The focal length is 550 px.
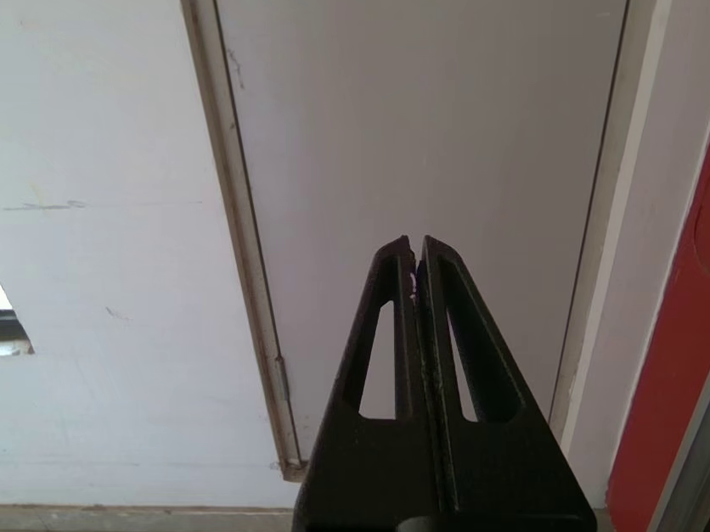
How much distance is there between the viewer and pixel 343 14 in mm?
698

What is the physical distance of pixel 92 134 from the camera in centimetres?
77.7

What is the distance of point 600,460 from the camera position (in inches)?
41.67

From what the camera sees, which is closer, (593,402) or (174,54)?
(174,54)

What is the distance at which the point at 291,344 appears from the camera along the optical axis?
1.006m

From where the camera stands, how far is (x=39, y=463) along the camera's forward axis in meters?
1.212

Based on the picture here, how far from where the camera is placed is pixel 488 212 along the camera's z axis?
832 mm

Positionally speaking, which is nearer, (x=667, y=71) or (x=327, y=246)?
(x=667, y=71)

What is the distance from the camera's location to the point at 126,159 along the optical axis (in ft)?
2.605

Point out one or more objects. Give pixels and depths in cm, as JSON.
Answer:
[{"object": "grey-white panel door", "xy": [415, 136], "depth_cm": 77.7}]

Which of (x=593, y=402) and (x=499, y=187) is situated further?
(x=593, y=402)

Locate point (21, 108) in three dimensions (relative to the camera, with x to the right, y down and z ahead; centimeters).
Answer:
(-46.0, -21.8, 76.3)

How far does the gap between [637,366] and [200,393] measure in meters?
0.791

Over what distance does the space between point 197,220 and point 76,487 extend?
815 millimetres

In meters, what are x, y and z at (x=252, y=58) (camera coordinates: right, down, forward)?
(-0.136, -0.277, 0.737)

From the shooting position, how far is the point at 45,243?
0.883 m

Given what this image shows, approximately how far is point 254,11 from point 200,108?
0.143 metres

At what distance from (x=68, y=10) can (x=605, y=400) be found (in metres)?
1.027
